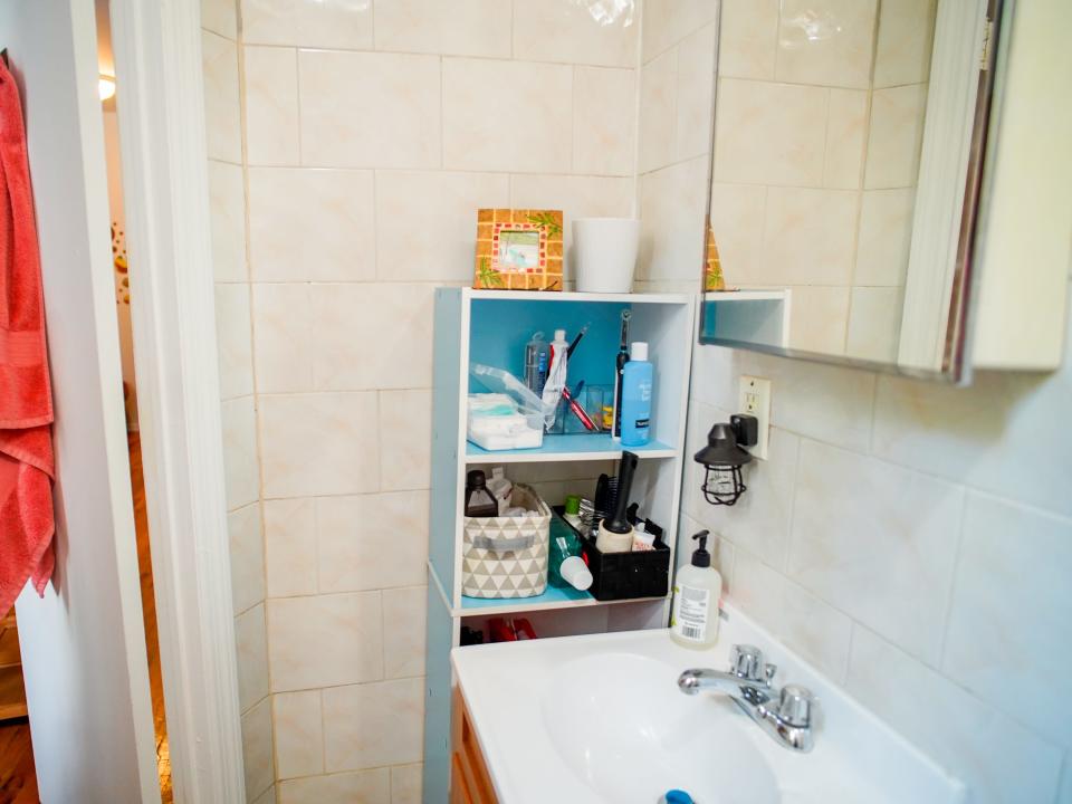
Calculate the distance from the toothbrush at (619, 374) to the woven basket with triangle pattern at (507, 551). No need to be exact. 0.3 meters
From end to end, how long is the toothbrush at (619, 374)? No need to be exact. 0.2 meters
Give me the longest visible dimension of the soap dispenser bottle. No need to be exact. 0.2 meters
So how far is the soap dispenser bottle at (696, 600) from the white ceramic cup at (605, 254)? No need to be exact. 0.6 meters
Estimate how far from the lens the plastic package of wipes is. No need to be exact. 1.4 meters
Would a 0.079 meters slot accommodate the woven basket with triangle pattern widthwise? no
